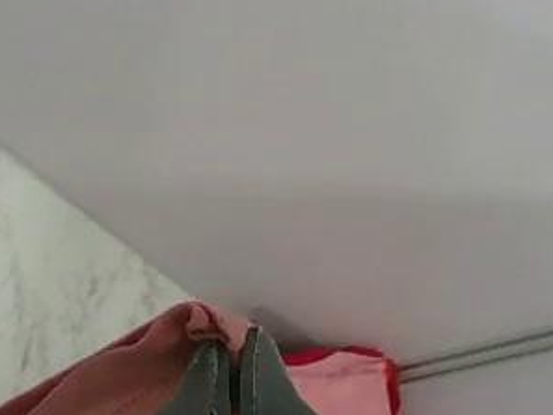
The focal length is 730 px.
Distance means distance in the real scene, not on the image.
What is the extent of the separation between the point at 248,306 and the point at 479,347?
14.01 inches

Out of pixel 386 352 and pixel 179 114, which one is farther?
pixel 386 352

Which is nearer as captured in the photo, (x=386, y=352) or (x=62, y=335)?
(x=62, y=335)

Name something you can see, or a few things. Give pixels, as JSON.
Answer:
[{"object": "cloth", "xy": [105, 408]}]

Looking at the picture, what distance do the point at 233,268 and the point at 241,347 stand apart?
84.9cm

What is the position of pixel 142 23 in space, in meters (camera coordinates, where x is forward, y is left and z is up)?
(0.672, 0.123, 0.167)

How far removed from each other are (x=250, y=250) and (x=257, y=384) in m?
0.830

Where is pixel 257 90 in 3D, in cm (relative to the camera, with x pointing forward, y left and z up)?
(72.9, 1.9, 11.5)

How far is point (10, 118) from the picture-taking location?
77.1 centimetres

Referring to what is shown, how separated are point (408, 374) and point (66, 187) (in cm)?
61.6

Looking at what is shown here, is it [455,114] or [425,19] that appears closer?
[425,19]

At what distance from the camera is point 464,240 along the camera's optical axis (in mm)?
903

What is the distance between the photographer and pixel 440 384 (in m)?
1.116

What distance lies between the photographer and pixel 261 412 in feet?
0.316

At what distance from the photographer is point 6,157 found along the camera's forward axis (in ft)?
2.638

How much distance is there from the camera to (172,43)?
689mm

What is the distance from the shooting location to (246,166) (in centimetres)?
81.5

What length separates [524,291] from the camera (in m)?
0.982
